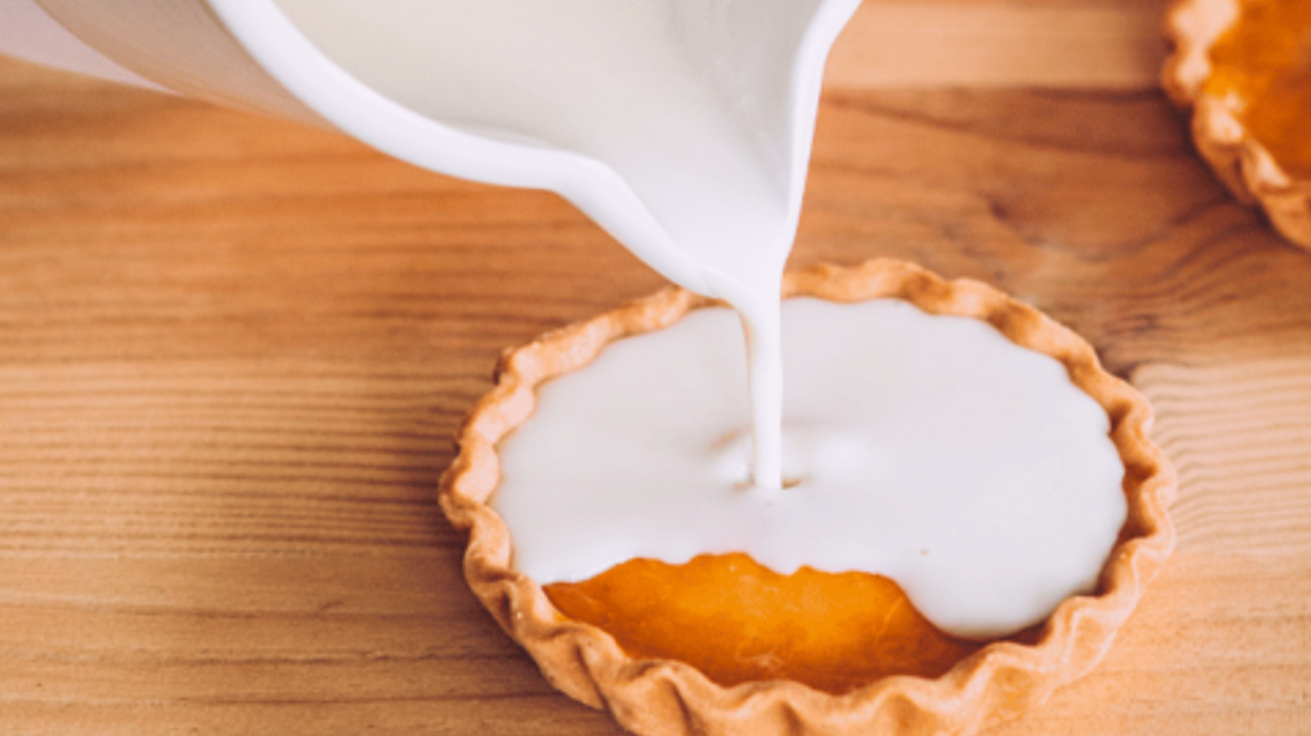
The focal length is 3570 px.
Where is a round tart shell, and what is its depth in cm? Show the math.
Pixel: (795, 701)
Edge pixels: (466, 564), (1167, 554)
Apparent span = √((1167 − 466)² + (564 − 554)²) = 701 px
Physical span ≈ 9.5 cm
Depth = focal length × physical span / apparent span = 3570 × 9.5 / 701 = 48.4 cm
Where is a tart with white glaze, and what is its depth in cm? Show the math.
Pixel: (858, 537)
Edge pixels: (458, 526), (1170, 504)
Apparent span = √((1170 − 458)² + (526 − 504)²) = 712 px
Physical span ≈ 10.1 cm
Depth = focal length × physical span / apparent span = 3570 × 10.1 / 712 = 50.6 cm
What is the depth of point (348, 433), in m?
0.534
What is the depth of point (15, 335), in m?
0.551
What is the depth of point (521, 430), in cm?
52.4
